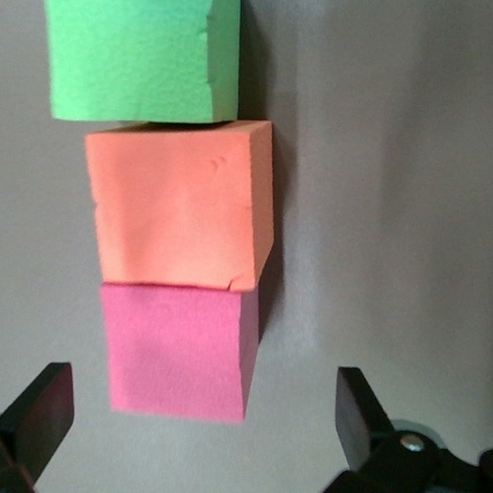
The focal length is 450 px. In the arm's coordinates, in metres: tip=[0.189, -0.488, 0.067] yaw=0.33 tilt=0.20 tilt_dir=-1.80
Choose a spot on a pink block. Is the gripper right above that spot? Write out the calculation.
Pink block: at (182, 343)
Going straight down, the gripper lands at: (212, 366)
Gap right in the image ≈ -0.011 m
Gap up in the image ≈ 0.010 m
Image right, in the arm's axes = (cos(yaw), sin(yaw)) = (cos(0.33), sin(0.33)) = (0.946, 0.324)
Image up, in the arm's axes = (-sin(yaw), cos(yaw)) = (-0.324, 0.946)
Move = gap right × image right + gap up × image up = -0.011 × (0.946, 0.324) + 0.010 × (-0.324, 0.946) = (-0.014, 0.006) m
Goal = tip + move = (0.189, -0.488) + (-0.014, 0.006) = (0.175, -0.482) m
Length of the move = √((-0.014)² + 0.006²) = 0.015 m
Lined up (within 0.02 m)? 0.015 < 0.02, so yes
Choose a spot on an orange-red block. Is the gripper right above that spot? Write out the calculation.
Orange-red block: at (182, 192)
Going straight down, the gripper lands at: (212, 366)
Gap right in the image ≈ -0.008 m
Gap up in the image ≈ 0.072 m
Image right, in the arm's axes = (cos(yaw), sin(yaw)) = (cos(0.33), sin(0.33)) = (0.946, 0.324)
Image up, in the arm's axes = (-sin(yaw), cos(yaw)) = (-0.324, 0.946)
Move = gap right × image right + gap up × image up = -0.008 × (0.946, 0.324) + 0.072 × (-0.324, 0.946) = (-0.031, 0.066) m
Goal = tip + move = (0.189, -0.488) + (-0.031, 0.066) = (0.158, -0.422) m
Length of the move = √((-0.031)² + 0.066²) = 0.073 m
Lined up (within 0.02 m)? 0.073 ≥ 0.02, so no
